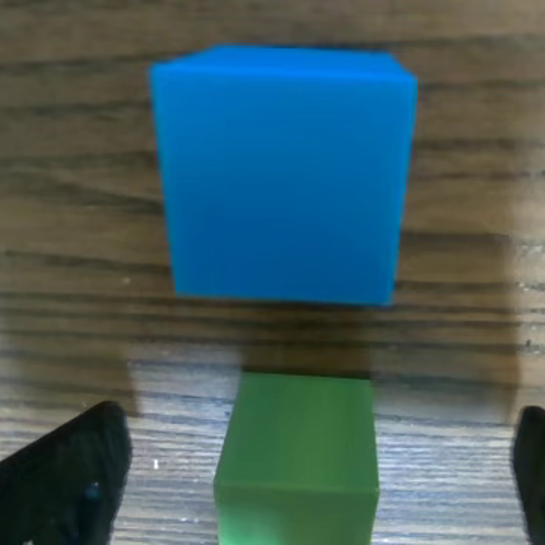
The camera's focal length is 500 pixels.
Operator: how much distance between gripper fingers and the blue cube at <283, 174>
Report lengths in mm.
Robot: 62
Operator: How far are the gripper fingertips from the green cube at <295, 439>? Report lengths in mm.
Robot: 15
